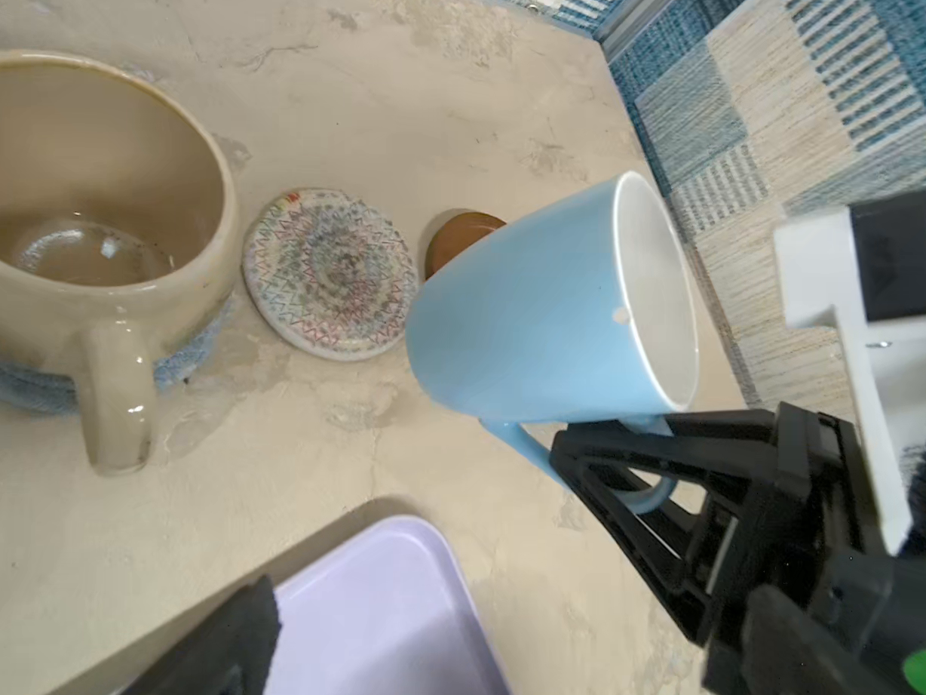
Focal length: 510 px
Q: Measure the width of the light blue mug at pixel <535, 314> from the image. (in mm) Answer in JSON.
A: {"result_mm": 72}
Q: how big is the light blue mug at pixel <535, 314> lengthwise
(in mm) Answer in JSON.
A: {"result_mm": 124}
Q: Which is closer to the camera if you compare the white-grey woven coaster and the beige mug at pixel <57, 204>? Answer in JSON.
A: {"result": "beige mug"}
